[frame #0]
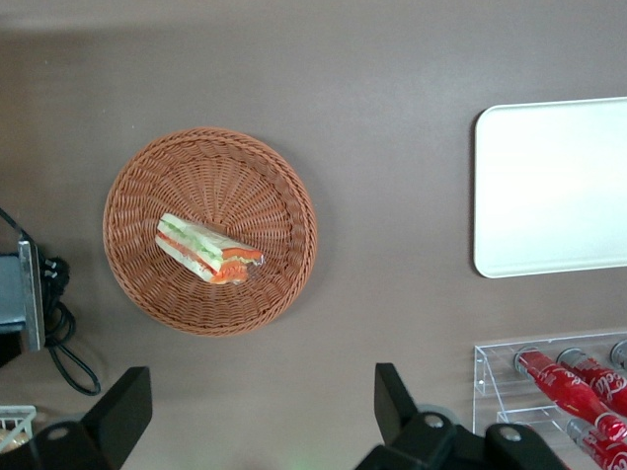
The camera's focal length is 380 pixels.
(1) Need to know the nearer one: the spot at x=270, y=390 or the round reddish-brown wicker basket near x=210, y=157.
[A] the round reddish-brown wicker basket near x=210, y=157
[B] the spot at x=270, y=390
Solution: [A] the round reddish-brown wicker basket near x=210, y=157
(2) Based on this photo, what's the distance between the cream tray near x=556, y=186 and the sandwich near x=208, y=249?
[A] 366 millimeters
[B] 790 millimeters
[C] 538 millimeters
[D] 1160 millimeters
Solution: [C] 538 millimeters
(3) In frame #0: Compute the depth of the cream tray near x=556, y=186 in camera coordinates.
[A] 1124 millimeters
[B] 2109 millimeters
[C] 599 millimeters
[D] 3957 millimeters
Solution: [C] 599 millimeters
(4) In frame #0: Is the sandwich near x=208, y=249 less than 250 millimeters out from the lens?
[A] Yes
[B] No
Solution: [B] No
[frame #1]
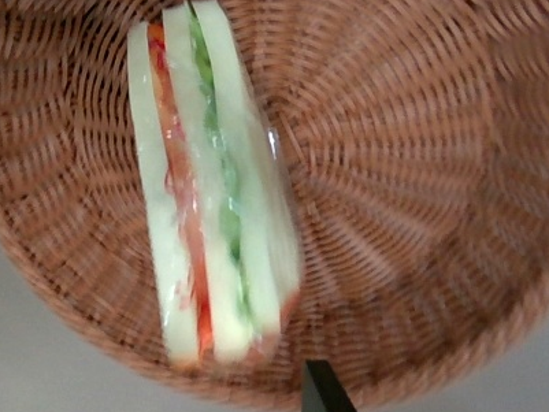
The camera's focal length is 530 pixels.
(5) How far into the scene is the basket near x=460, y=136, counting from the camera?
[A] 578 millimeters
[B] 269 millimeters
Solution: [B] 269 millimeters
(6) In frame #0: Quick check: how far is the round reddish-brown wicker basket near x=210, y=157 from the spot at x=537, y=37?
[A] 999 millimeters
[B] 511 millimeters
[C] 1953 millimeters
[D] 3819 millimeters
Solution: [B] 511 millimeters
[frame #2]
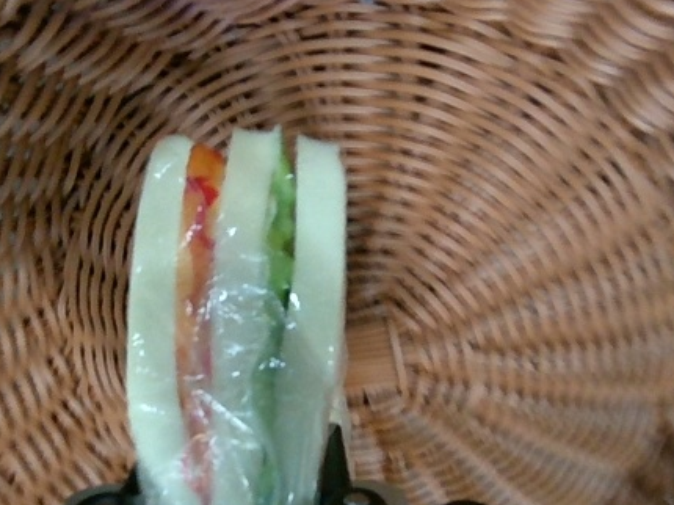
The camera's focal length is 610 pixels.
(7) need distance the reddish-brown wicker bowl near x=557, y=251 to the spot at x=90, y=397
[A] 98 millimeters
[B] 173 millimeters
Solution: [B] 173 millimeters
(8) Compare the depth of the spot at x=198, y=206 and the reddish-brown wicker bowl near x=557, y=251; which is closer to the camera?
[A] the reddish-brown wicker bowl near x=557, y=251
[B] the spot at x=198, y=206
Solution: [B] the spot at x=198, y=206
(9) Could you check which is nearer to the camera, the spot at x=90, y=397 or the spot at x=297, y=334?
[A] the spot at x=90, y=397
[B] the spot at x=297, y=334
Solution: [B] the spot at x=297, y=334
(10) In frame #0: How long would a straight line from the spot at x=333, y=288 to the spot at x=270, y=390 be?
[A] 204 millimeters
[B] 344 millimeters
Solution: [A] 204 millimeters
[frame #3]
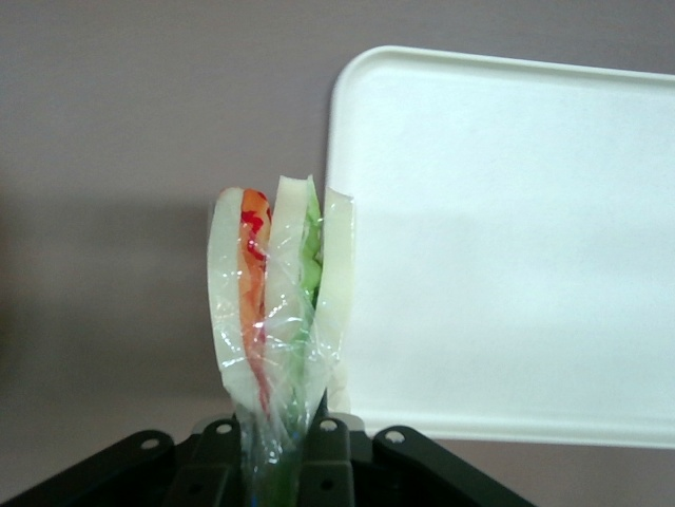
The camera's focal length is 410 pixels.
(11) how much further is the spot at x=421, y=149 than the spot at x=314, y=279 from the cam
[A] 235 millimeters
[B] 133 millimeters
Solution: [B] 133 millimeters
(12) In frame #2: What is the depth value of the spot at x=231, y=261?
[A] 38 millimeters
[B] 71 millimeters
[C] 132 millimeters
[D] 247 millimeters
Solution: [C] 132 millimeters
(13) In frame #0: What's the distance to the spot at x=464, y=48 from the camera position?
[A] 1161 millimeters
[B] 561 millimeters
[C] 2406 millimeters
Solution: [B] 561 millimeters
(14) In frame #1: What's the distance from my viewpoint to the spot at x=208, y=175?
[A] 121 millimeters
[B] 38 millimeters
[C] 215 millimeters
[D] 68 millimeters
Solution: [C] 215 millimeters
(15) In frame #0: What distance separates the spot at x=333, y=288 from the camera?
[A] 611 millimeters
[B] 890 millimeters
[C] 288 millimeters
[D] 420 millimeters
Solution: [A] 611 millimeters
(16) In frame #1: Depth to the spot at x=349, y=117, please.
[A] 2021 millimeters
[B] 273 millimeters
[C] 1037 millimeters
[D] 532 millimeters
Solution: [B] 273 millimeters
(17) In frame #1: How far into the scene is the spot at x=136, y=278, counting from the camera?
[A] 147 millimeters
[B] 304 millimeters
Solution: [B] 304 millimeters
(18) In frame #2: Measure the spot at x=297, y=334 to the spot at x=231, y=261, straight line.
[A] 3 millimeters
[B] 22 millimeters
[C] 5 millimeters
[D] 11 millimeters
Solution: [B] 22 millimeters
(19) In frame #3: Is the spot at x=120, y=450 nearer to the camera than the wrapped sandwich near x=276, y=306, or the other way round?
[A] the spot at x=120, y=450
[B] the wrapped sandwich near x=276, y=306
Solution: [A] the spot at x=120, y=450
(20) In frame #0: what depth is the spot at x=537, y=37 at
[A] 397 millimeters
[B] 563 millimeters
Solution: [B] 563 millimeters
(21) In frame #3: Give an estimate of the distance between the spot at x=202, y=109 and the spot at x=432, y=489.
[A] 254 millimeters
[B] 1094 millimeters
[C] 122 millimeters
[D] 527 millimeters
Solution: [A] 254 millimeters
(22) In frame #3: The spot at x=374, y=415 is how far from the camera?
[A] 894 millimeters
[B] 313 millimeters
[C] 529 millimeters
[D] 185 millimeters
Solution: [B] 313 millimeters
